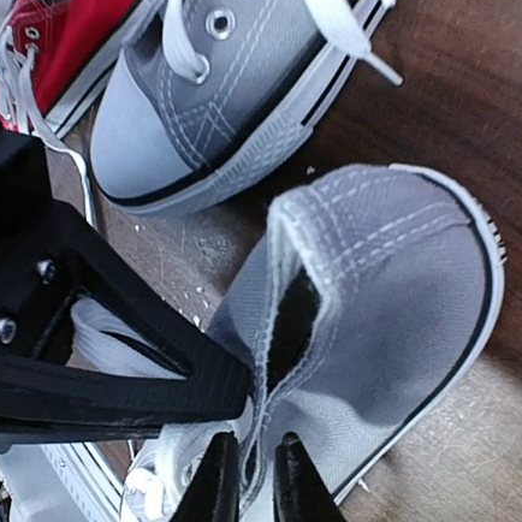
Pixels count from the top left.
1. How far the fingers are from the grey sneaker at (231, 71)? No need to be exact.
0.10 meters
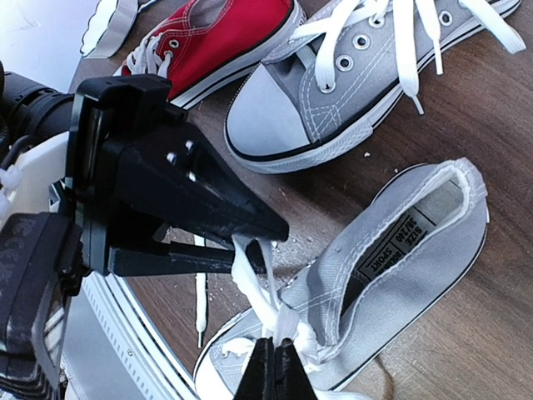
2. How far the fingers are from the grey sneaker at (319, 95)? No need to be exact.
0.12 meters
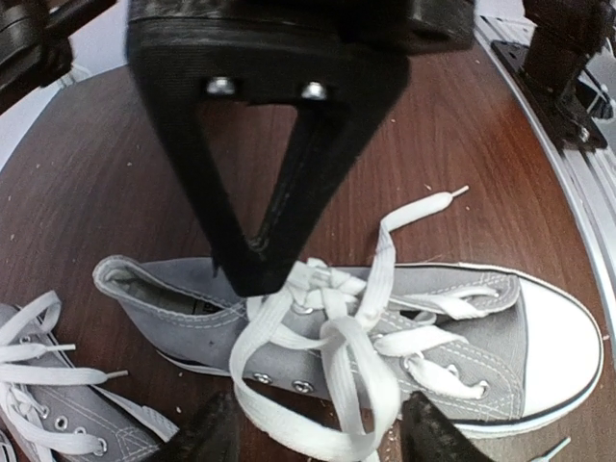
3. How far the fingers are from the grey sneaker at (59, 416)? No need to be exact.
0.15 meters
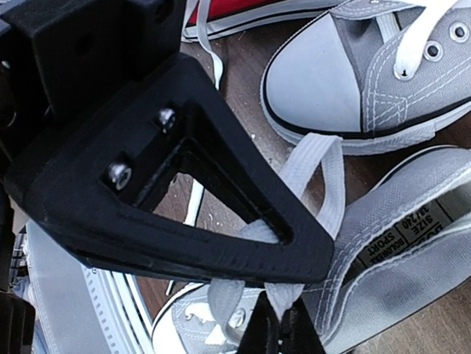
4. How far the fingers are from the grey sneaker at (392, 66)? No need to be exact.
0.10 meters
